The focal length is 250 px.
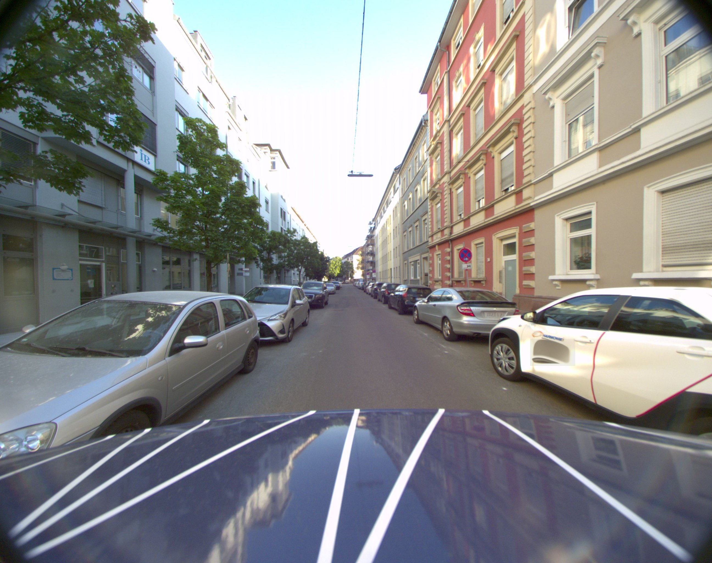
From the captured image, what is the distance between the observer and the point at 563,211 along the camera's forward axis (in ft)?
25.8

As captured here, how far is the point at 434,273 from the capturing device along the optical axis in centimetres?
1932

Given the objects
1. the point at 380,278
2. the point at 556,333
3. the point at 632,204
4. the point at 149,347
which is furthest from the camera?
the point at 380,278

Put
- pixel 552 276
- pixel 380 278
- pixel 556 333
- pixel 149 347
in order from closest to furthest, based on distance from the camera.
pixel 149 347 < pixel 556 333 < pixel 552 276 < pixel 380 278

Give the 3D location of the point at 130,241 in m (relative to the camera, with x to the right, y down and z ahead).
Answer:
(-9.56, -1.78, 10.55)

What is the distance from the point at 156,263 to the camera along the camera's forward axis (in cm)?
1291

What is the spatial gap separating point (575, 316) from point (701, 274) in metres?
4.74

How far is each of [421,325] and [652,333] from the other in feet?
22.4

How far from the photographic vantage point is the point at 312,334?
8205 millimetres

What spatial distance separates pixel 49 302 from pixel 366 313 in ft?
38.4

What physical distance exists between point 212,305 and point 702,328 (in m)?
5.22

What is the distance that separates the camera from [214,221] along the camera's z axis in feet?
33.2

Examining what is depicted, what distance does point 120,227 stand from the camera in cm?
1107

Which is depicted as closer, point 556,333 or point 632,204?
point 556,333

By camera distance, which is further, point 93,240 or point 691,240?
point 93,240

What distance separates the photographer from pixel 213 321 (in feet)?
11.4

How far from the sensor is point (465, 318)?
6036 mm

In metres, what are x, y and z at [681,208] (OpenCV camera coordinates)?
(6.78, -1.58, 5.23)

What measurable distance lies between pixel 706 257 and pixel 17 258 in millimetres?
17307

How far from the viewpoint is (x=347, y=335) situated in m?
7.90

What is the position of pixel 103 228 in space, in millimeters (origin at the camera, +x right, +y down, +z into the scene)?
(-10517, -2329, 10365)

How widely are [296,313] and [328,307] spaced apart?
941 cm

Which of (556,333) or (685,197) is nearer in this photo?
(556,333)
